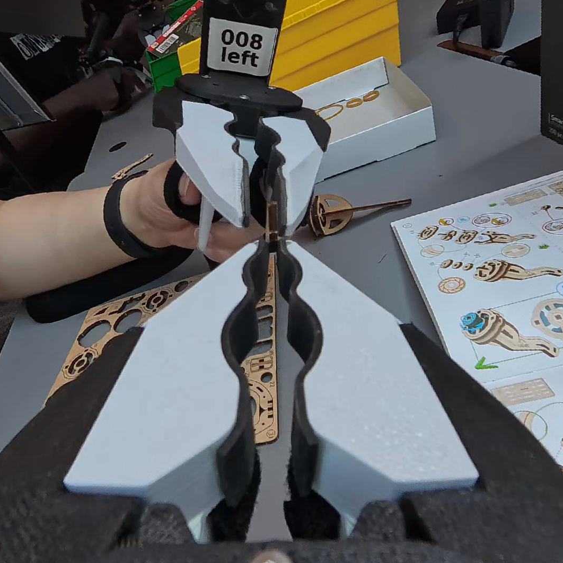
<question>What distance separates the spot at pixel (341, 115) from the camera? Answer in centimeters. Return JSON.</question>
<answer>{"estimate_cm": 52}</answer>
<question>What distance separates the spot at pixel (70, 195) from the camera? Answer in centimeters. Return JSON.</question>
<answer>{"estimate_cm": 38}</answer>
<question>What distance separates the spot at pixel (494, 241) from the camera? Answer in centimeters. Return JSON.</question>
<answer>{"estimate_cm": 27}</answer>
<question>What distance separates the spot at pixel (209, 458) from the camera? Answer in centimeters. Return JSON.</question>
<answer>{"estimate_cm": 7}</answer>
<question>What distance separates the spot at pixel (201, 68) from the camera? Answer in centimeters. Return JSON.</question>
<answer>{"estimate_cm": 26}</answer>
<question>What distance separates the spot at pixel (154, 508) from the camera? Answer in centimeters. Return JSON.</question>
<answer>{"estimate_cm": 6}</answer>
